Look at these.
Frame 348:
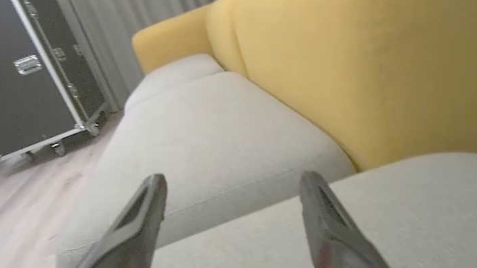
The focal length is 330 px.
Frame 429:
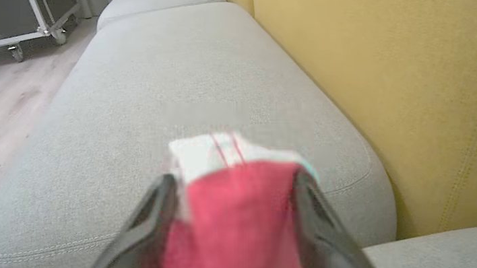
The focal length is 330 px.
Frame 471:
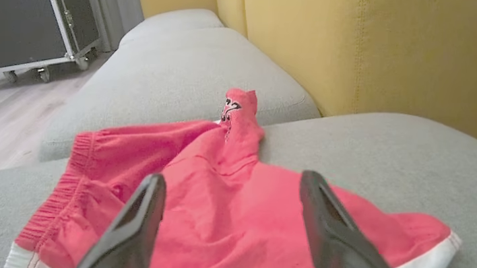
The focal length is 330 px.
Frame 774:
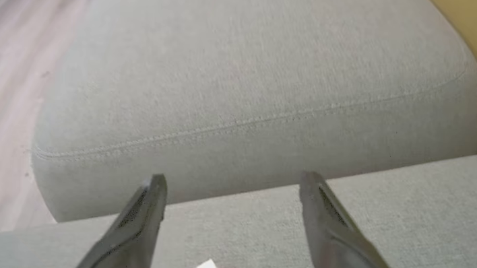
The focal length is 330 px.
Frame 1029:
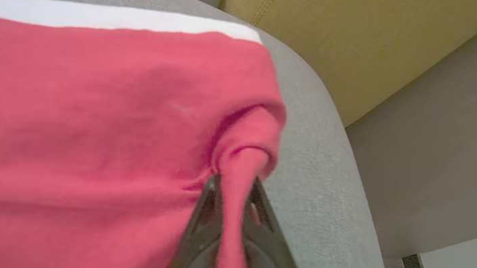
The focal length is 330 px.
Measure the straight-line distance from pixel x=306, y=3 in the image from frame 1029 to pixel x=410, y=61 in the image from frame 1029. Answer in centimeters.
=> 18.7 cm
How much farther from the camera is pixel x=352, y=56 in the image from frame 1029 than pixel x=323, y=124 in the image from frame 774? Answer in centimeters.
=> 10.7 cm
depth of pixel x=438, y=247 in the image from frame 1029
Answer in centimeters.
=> 66.9 cm
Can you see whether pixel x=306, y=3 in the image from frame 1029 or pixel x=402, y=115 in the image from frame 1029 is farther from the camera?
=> pixel x=402, y=115 in the image from frame 1029
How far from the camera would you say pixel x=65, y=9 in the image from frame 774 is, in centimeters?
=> 153.5 cm
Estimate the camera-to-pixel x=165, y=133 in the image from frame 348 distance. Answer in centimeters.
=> 83.9 cm
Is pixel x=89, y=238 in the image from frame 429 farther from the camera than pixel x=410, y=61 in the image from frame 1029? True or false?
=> false
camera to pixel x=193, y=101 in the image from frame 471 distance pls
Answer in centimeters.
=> 64.1 cm
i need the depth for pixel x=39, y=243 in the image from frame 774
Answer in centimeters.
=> 26.2 cm
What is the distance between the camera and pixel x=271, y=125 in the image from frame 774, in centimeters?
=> 35.2 cm
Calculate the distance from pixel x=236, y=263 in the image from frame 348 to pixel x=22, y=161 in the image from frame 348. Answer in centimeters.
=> 301.6 cm
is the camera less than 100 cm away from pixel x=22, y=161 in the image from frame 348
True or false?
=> false
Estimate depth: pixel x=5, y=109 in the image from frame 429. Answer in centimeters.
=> 153.9 cm
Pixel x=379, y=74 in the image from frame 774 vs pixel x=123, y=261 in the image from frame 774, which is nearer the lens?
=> pixel x=123, y=261 in the image from frame 774
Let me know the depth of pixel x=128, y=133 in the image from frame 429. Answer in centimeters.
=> 49.1 cm
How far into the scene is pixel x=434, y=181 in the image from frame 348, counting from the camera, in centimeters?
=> 36.3 cm
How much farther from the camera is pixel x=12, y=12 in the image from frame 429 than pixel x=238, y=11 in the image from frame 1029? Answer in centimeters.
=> 154.7 cm
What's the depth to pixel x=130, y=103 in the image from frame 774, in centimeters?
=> 37.9 cm
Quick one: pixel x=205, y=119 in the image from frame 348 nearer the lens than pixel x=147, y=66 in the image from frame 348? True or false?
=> true
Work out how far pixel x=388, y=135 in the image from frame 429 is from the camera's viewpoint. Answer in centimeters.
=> 45.6 cm
